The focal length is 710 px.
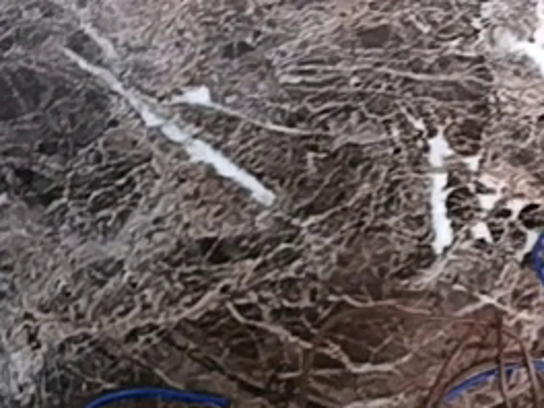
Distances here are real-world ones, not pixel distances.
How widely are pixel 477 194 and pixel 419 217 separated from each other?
0.022 m

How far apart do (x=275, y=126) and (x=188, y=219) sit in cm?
4.0

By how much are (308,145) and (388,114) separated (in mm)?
29

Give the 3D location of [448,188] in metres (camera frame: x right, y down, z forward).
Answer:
(0.056, -0.006, 0.221)

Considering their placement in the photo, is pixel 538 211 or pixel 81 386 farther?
pixel 538 211

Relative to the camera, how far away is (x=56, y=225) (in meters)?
0.206

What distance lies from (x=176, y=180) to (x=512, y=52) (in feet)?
0.415

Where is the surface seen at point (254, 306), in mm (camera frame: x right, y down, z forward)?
(-5, 30, 205)

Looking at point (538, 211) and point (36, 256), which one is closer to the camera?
point (36, 256)

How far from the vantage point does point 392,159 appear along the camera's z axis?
0.730 ft

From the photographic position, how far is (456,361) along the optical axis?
0.206 metres

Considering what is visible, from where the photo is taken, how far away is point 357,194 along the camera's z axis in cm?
21.8

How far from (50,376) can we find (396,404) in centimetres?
10.2

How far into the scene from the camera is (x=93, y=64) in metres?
0.222

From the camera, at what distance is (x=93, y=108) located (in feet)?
0.715

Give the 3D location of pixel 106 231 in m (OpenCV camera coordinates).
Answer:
(-0.049, 0.008, 0.207)

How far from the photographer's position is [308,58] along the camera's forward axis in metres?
0.230

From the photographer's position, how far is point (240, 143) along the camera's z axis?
21.9cm

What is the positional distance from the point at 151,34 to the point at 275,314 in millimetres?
100

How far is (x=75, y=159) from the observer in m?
0.212
